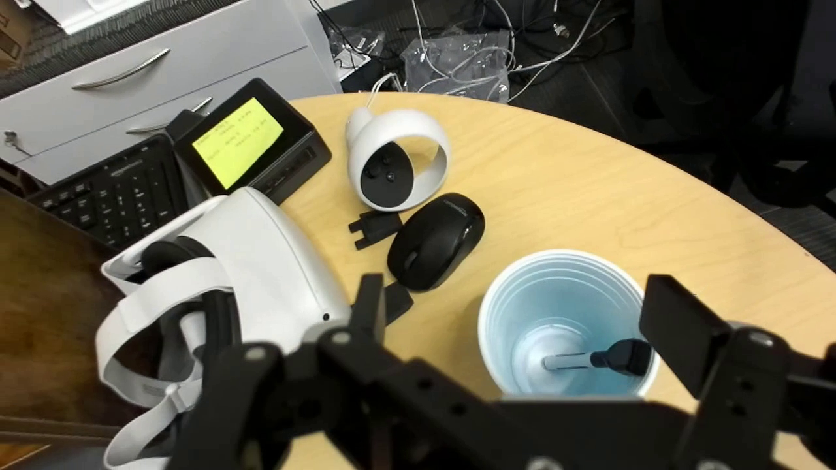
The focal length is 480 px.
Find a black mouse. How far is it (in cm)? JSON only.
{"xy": [435, 242], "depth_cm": 39.7}
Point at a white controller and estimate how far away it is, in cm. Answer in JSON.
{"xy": [398, 156], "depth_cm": 44.5}
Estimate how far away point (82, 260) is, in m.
0.385
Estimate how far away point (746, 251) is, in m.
0.372
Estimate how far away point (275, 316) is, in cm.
33.4
